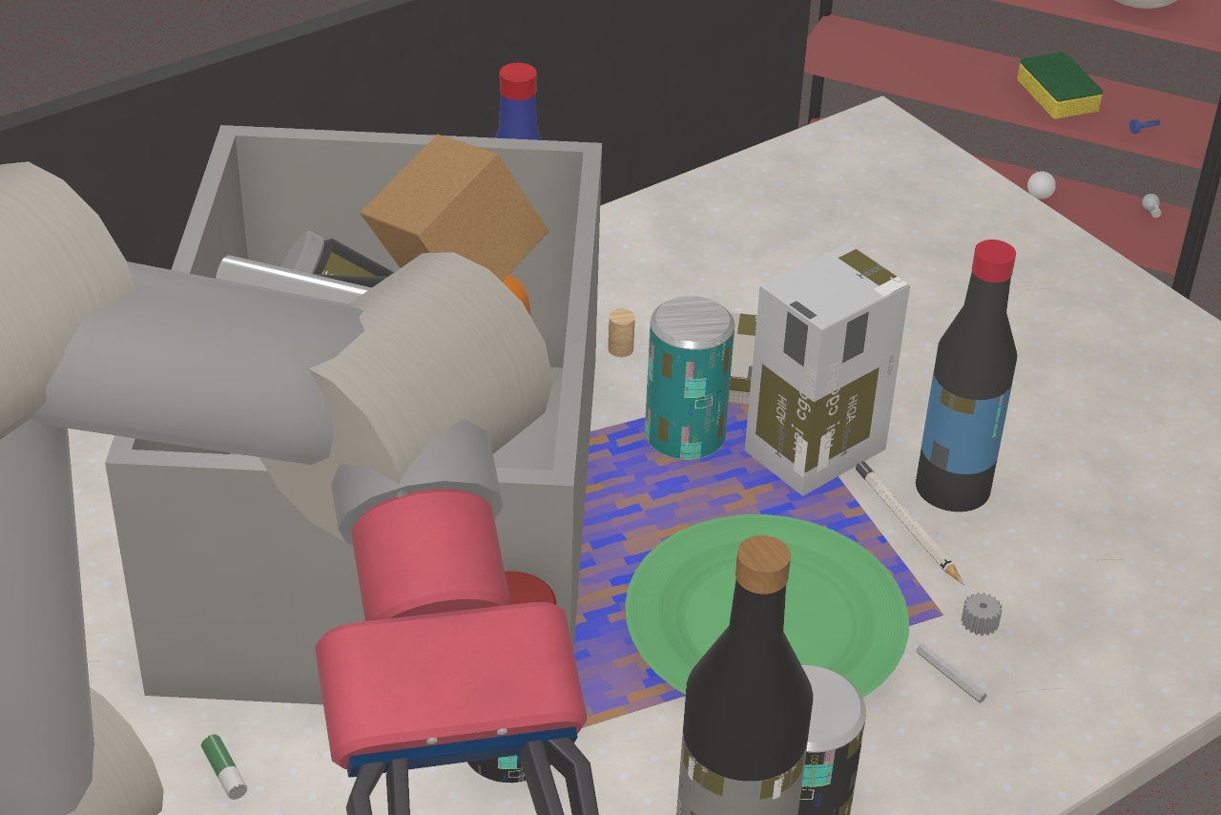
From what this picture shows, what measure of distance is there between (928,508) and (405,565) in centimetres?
73.1

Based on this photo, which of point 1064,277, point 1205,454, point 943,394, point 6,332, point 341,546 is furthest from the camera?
point 1064,277

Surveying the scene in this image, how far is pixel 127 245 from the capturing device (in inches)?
71.68

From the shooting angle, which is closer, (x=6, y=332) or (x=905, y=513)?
(x=6, y=332)

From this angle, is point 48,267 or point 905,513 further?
point 905,513

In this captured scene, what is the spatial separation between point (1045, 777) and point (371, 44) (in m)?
0.880

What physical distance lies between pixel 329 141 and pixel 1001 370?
54.6 cm

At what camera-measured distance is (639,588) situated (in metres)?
1.553

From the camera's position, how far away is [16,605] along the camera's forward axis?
1.060 metres

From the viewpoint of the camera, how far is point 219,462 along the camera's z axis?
1338mm

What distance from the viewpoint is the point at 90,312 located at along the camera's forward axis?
964mm

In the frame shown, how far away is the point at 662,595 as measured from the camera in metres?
1.552

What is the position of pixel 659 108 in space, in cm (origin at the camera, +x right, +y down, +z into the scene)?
(5.0, -30.5, 213.1)

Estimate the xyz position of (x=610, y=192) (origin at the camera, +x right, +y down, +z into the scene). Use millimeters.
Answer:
(0, -222, 2156)

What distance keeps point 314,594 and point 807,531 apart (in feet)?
1.331

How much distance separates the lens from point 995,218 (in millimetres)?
1960

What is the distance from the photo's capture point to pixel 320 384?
3.337ft
